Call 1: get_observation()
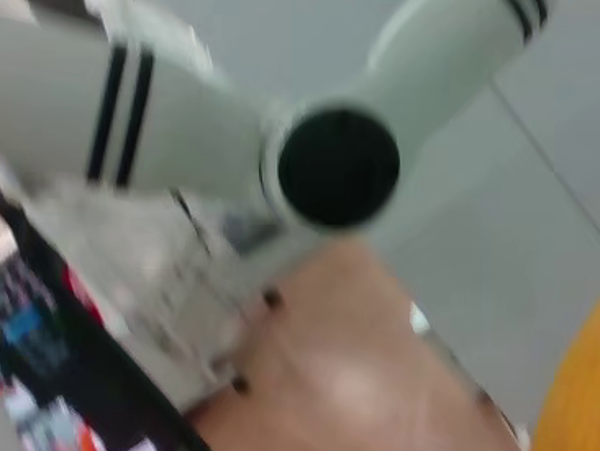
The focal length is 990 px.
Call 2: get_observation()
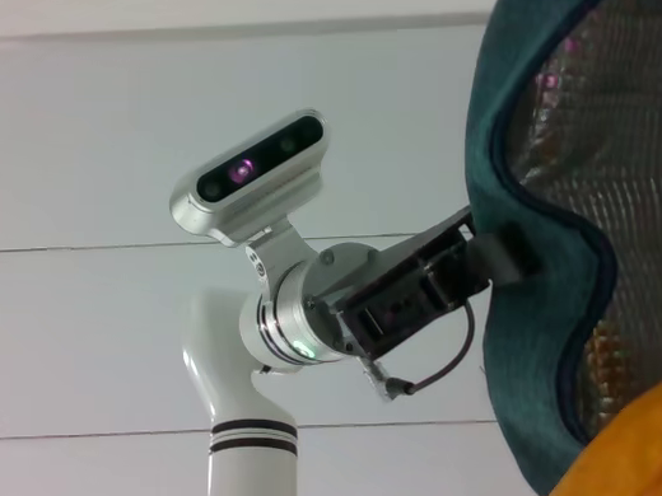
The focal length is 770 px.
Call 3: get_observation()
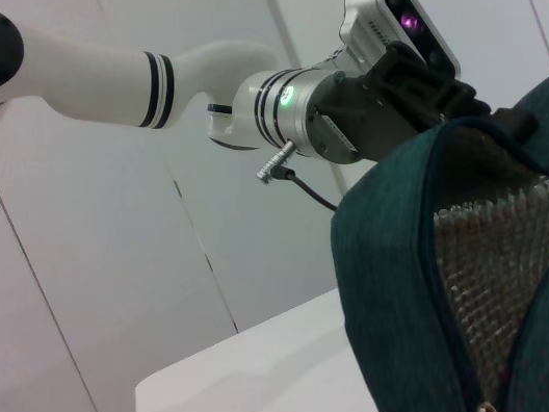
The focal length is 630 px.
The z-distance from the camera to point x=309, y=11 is 1.12 m.
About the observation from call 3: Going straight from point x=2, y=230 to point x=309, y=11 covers 0.71 m.
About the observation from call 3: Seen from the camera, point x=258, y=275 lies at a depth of 1.32 m.
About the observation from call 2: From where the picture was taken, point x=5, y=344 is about 1.23 m away.
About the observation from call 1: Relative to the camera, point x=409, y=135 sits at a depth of 0.46 m.
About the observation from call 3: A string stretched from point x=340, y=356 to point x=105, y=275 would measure 0.75 m.
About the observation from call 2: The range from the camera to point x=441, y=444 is 1.26 m.
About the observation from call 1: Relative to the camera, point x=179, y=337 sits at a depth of 2.34 m.
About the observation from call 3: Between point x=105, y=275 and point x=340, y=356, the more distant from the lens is point x=105, y=275.
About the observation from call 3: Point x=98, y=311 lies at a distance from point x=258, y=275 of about 0.32 m.
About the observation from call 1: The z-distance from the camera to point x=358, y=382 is 2.24 m.
